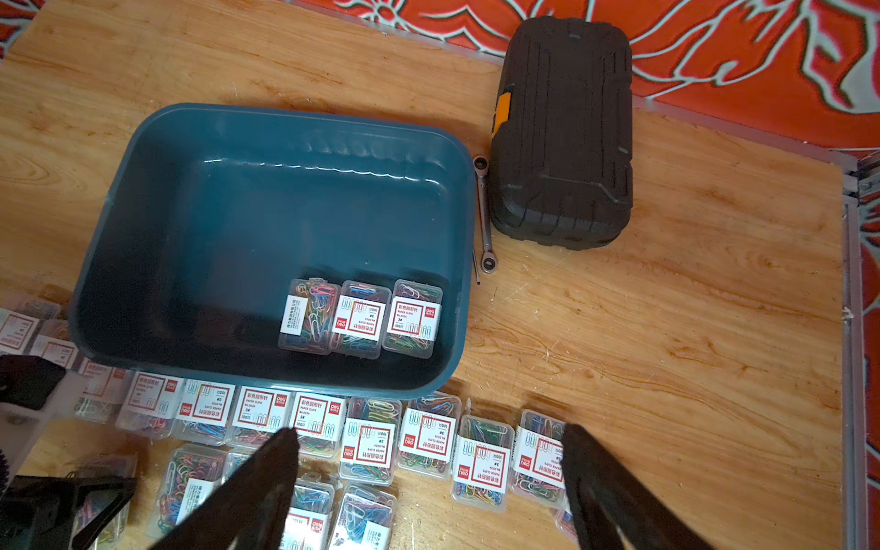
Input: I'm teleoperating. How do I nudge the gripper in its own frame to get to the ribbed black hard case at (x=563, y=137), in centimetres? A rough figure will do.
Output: You'd move 14 centimetres right, 6 centimetres up and 28 centimetres forward.
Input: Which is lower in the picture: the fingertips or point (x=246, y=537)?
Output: In the picture, point (x=246, y=537) appears lower than the fingertips.
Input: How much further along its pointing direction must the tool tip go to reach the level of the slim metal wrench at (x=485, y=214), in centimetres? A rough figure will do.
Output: 30 centimetres.
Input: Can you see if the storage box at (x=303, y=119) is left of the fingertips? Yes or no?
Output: yes
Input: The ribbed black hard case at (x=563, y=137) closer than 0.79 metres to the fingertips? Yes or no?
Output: yes
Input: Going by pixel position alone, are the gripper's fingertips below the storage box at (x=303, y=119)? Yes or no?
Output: Yes.
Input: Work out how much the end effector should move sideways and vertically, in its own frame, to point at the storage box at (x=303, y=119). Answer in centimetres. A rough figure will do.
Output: In the tool frame, pointing the fingers straight at the storage box at (x=303, y=119) calls for a shift of 14 centimetres left and 7 centimetres up.
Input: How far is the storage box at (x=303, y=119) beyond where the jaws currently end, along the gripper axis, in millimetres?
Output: 294 millimetres in the pointing direction.
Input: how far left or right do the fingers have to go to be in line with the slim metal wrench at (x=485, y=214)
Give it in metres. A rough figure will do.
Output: Around 0.06 metres right.
